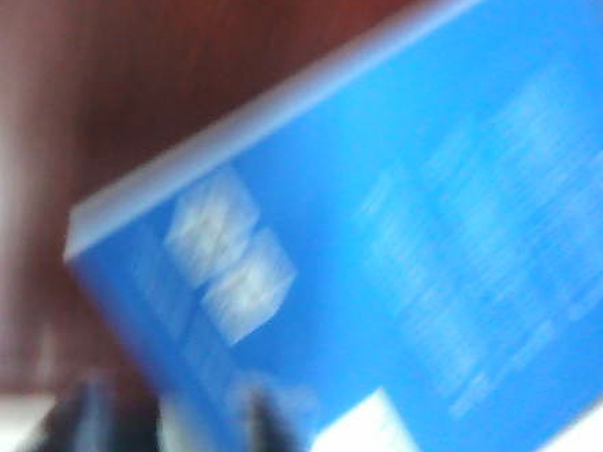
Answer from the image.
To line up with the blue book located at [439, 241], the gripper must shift right.
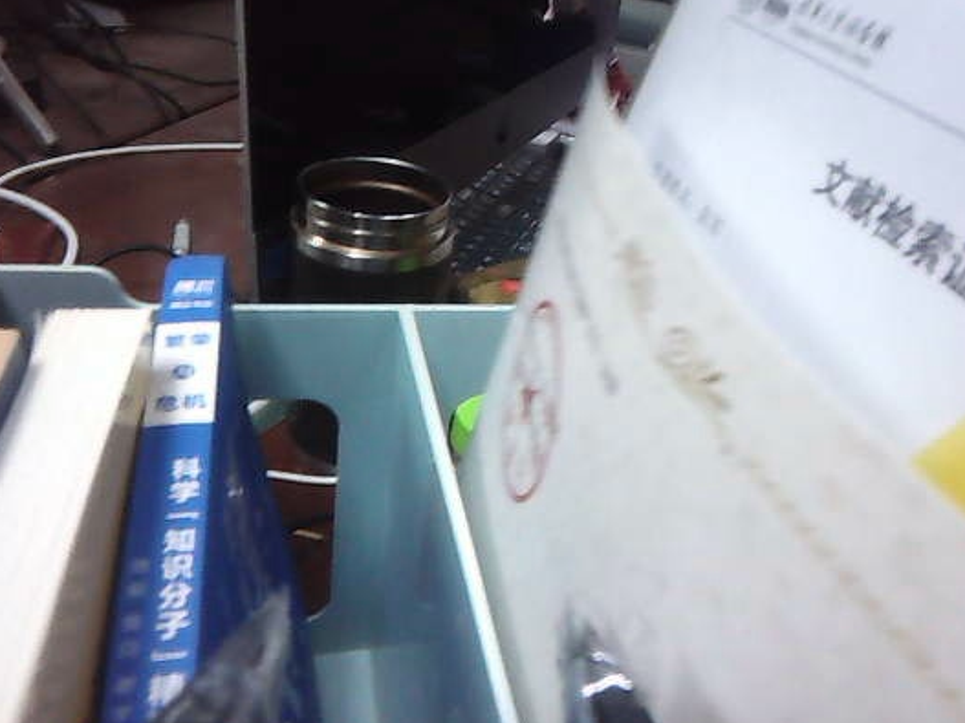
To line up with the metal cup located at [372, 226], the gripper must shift left.
